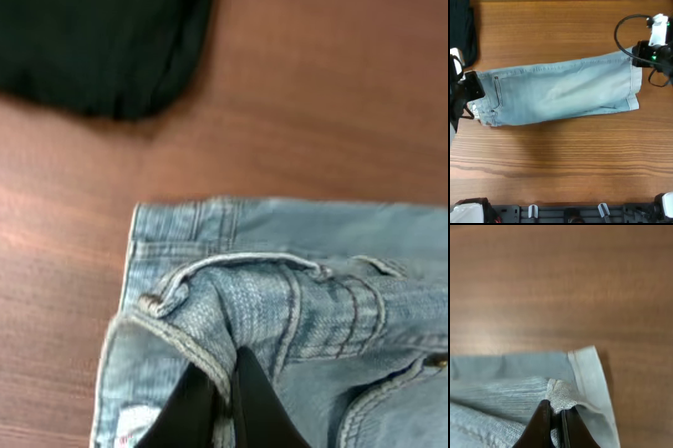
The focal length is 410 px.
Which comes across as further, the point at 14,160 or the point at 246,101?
the point at 246,101

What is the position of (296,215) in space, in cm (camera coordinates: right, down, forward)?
(4.9, -0.5, 27.4)

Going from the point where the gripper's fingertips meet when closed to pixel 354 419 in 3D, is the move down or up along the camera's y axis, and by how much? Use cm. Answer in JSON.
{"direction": "down", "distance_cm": 8.7}

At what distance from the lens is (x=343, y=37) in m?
0.322

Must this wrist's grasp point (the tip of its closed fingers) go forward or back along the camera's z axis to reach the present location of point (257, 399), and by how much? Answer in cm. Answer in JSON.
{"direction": "back", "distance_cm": 2.7}

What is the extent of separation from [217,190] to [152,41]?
10.2 cm

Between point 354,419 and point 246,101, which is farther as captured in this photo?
point 246,101

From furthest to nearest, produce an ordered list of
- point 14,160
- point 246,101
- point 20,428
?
point 246,101, point 14,160, point 20,428

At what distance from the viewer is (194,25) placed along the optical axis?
27.0cm

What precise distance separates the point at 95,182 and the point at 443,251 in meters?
0.250

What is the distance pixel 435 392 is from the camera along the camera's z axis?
25.8 centimetres

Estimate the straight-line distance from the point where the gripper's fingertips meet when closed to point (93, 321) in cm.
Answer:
17.5

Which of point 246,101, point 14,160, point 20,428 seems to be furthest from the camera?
point 246,101

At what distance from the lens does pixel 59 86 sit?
0.784ft

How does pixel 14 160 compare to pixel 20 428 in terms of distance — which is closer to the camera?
pixel 20 428

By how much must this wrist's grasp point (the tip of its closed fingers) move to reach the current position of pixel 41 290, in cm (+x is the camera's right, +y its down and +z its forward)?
(-11.2, 0.7, 15.3)

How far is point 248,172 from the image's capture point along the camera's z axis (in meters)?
0.285

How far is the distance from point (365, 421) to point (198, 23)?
0.919ft

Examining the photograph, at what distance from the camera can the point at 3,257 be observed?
24.9 cm

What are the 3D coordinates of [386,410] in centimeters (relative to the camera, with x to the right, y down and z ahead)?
(10.3, 11.9, 25.2)

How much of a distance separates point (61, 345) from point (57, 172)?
110 mm

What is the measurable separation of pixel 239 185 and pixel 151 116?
0.256 feet

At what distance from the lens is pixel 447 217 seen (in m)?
0.295

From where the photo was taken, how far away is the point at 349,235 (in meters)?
0.278

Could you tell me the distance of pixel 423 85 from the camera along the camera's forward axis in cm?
32.3

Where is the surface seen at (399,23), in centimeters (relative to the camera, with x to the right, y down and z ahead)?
(14.6, -16.7, 33.2)

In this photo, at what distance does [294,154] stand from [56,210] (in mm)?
167
